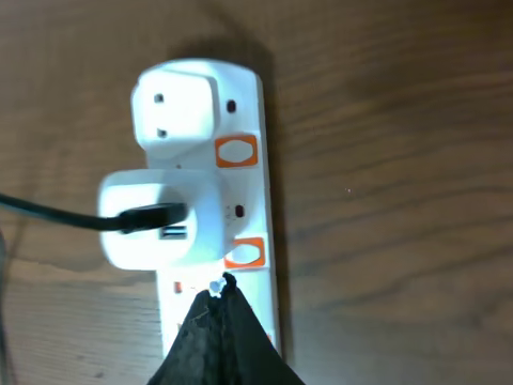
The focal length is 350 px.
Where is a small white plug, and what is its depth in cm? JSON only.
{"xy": [174, 105], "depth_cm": 18.5}
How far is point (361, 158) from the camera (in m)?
0.181
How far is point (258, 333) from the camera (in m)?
0.070
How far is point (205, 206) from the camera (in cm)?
15.5
